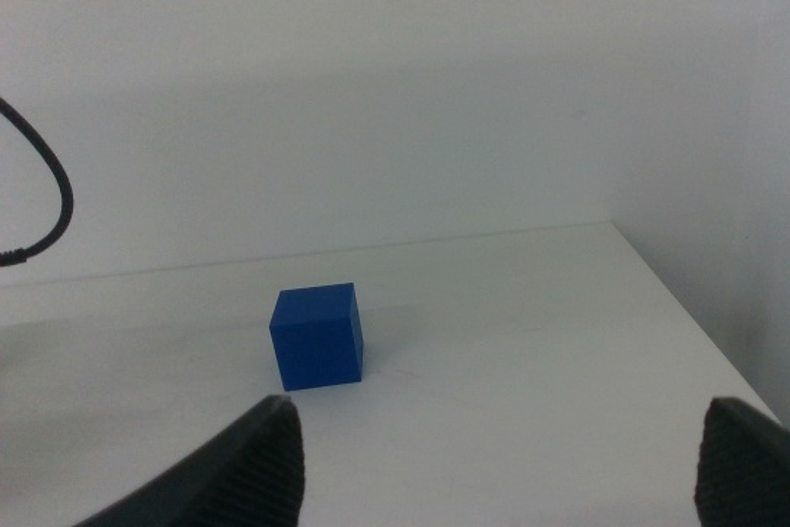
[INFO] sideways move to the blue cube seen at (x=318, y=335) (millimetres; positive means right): -104
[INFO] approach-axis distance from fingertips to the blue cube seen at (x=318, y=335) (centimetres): 28.8
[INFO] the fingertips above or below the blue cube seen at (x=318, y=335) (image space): below
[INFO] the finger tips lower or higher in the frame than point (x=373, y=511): higher
